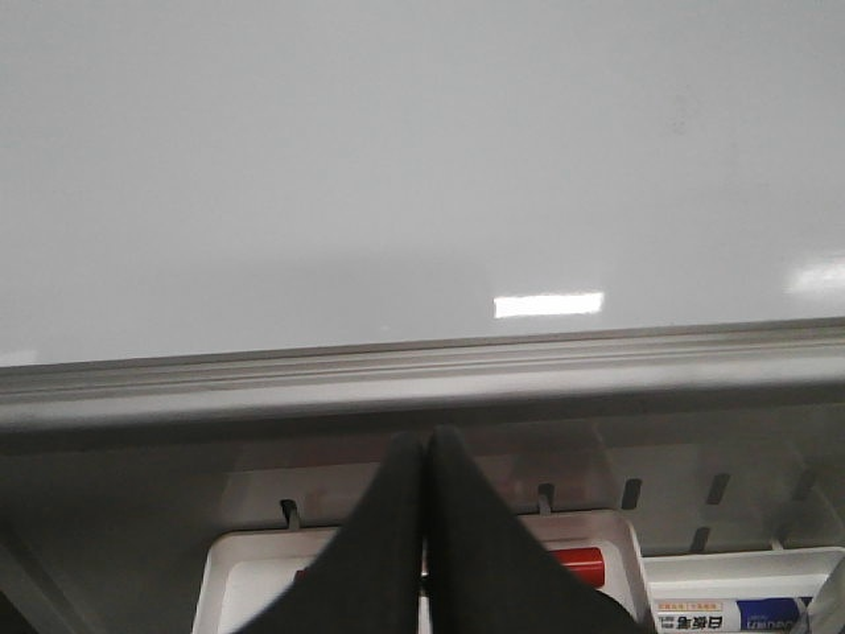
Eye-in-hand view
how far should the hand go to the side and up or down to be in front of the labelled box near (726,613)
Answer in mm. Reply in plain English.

Needs 146 mm right and 180 mm down to point at the labelled box near (726,613).

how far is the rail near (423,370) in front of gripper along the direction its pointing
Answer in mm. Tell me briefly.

76 mm more.

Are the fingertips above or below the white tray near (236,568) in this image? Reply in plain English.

In the image, the fingertips are above the white tray near (236,568).

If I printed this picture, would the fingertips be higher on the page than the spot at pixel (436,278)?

No.

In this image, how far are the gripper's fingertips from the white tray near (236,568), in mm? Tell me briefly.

232 mm in a straight line.

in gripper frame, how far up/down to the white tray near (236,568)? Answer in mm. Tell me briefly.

Shift 156 mm down.

